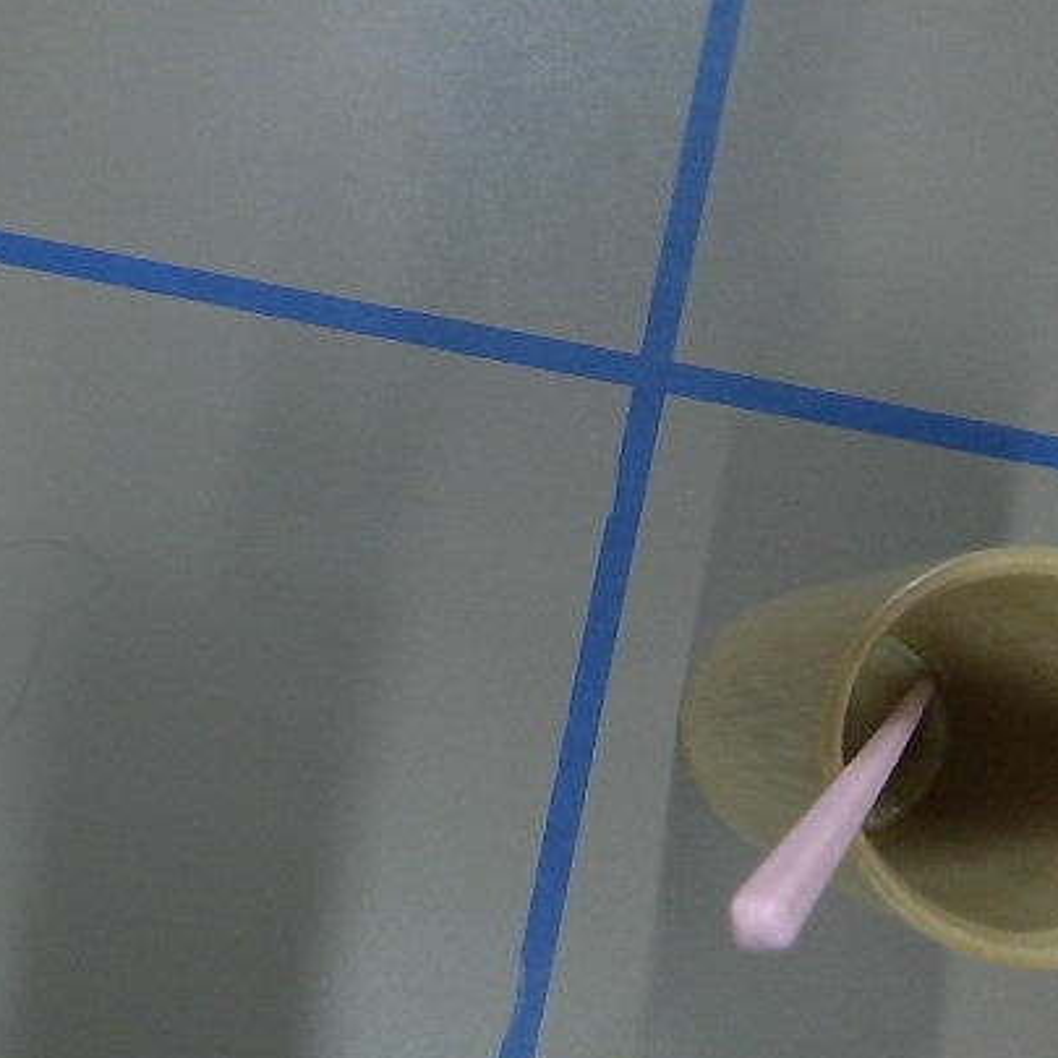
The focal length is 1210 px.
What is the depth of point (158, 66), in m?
0.39
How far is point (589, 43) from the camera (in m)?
0.38
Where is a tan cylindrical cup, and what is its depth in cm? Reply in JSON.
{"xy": [1030, 834], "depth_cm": 28.4}
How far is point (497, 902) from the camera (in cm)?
36.2
